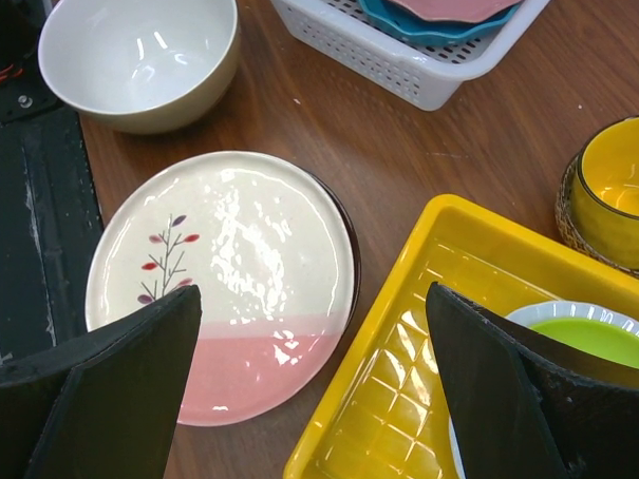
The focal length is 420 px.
The vertical direction in the picture that takes the cream-pink plate near (238, 224) to the yellow tray near (376, 433) is down.
On the horizontal axis of the image, the gripper is positioned relative to the cream-pink plate near (238, 224) on the right.
To line up with the gripper, the yellow tray near (376, 433) should be shifted sideways, as seen in the image, to the left.
